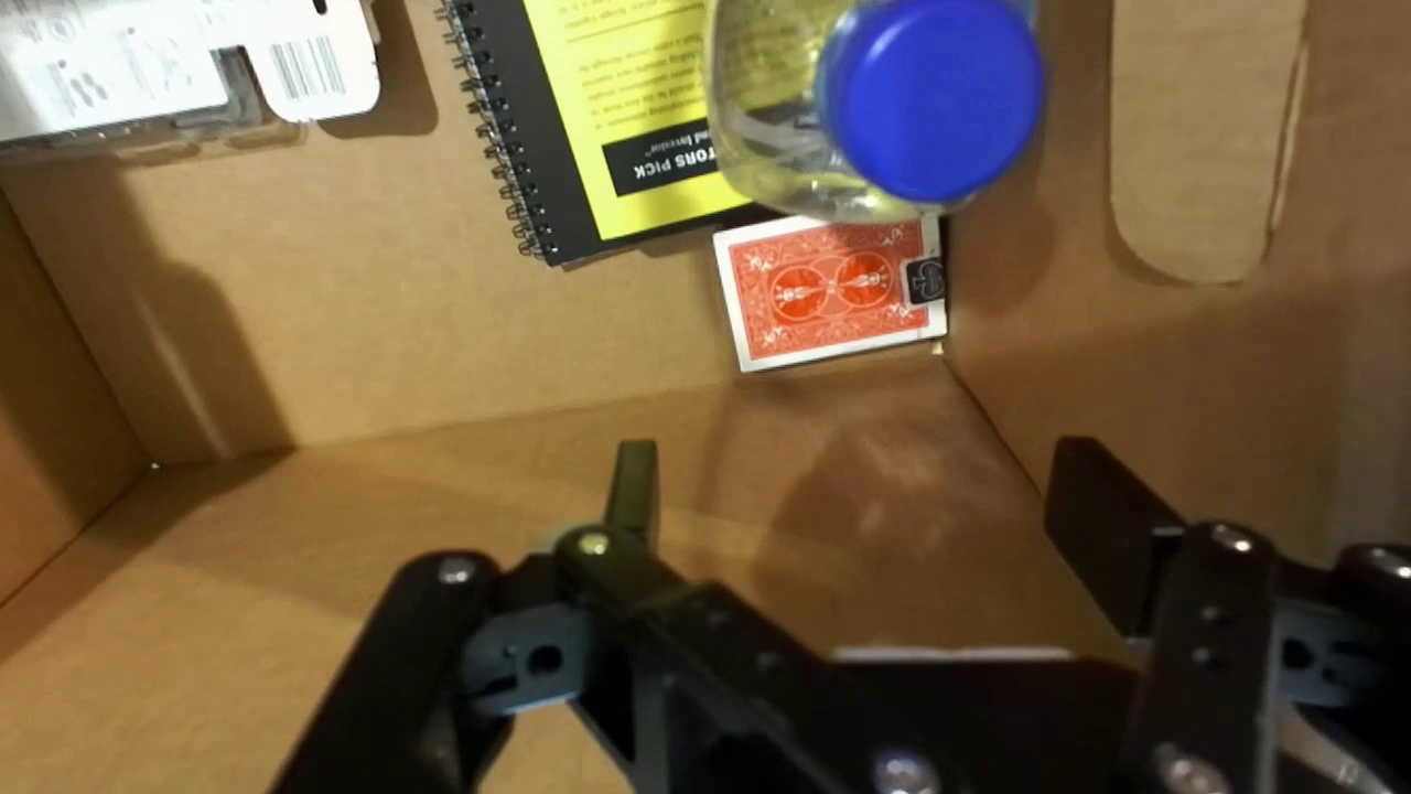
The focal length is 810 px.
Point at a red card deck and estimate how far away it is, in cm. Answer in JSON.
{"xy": [833, 292], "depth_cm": 33.0}
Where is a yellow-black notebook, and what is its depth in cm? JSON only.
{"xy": [628, 133], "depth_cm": 28.5}
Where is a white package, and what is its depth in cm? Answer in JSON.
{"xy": [110, 66], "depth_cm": 28.8}
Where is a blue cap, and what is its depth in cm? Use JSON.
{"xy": [934, 98], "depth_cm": 11.1}
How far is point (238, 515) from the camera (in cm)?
33.1
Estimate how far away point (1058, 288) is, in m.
0.221
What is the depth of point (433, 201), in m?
0.323
